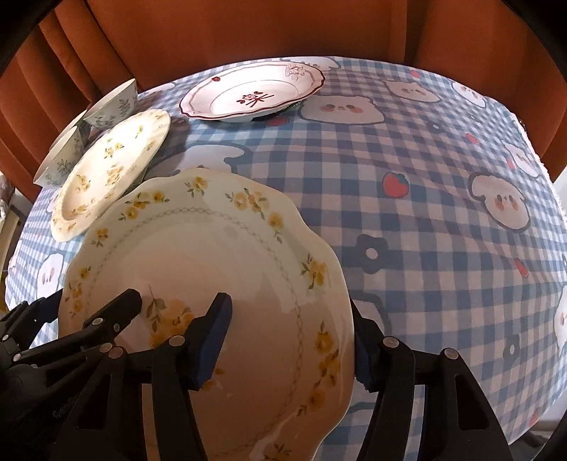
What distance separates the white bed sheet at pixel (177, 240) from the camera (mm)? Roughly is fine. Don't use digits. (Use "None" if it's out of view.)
None
Need depth of the scalloped plate at pixel (212, 284) from the camera. In mm, please. Roughly is fine. Don't use digits. (Use "None" if it's out of view.)
one hundred twenty-seven millimetres
Any table in view? Reply YES or NO.
YES
What distance is the point at (271, 237) from the camera at (mm)? Roughly is fine. Don't use digits.
one hundred nineteen millimetres
Do you see a checked tablecloth anywhere? Reply YES or NO.
YES
distance from camera to the point at (209, 214) (mm)? Roughly is fine. Don't use digits.
one hundred thirty-seven millimetres
